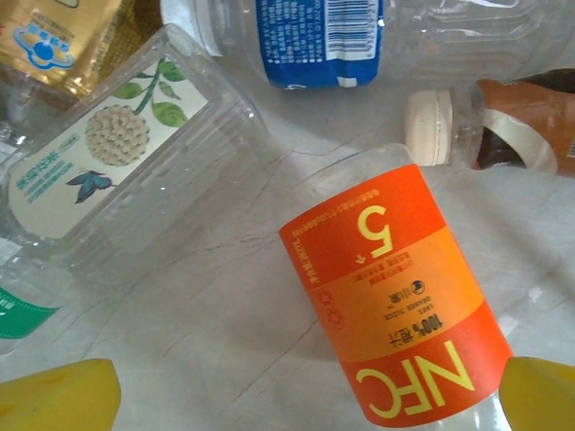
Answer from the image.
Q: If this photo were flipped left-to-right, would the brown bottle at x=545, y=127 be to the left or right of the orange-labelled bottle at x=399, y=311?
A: Left
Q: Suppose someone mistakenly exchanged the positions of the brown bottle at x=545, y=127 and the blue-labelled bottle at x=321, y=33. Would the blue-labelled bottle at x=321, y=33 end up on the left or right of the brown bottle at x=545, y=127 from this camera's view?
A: Right
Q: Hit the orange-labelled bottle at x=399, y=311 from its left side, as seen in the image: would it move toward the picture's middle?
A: No
